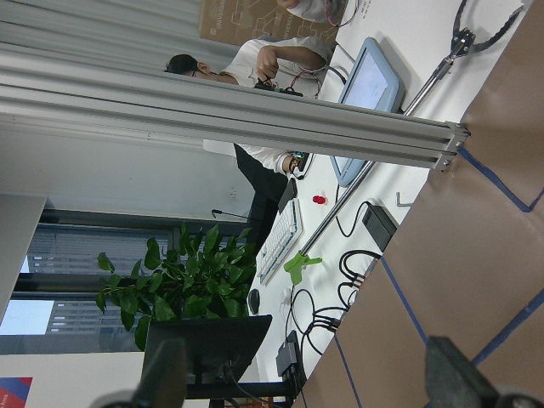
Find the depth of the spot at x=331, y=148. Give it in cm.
It's about 49.8 centimeters away.

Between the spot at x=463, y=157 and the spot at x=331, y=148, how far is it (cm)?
Looks like 18.6 centimeters.

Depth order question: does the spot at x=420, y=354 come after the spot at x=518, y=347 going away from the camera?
Yes

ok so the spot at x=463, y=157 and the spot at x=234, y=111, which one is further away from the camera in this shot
The spot at x=463, y=157 is further.

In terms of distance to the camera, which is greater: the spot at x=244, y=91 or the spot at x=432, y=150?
The spot at x=432, y=150, it's more distant.

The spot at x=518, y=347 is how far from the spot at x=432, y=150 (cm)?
Estimated: 25.8 centimeters.

